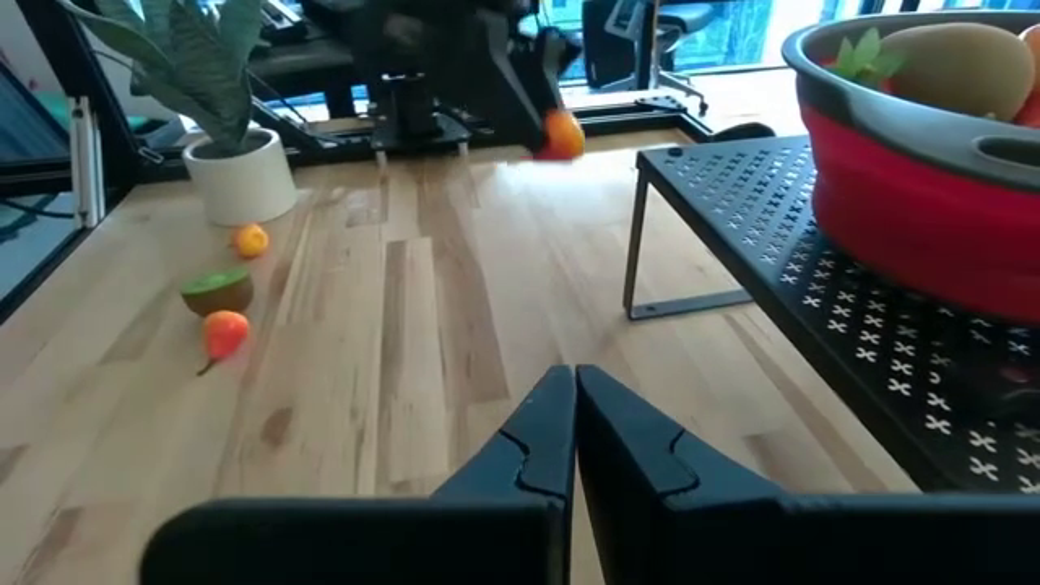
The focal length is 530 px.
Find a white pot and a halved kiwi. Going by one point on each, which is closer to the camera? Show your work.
White pot: at (244, 184), depth ≈ 54.0 cm
Halved kiwi: at (218, 291), depth ≈ 40.9 cm
Depths: 40.9 < 54.0
Closer: halved kiwi
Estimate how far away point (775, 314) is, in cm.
21.7
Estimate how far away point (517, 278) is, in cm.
46.9
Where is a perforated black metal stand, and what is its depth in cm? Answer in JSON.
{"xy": [699, 303], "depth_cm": 43.0}
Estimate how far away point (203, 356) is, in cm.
39.8
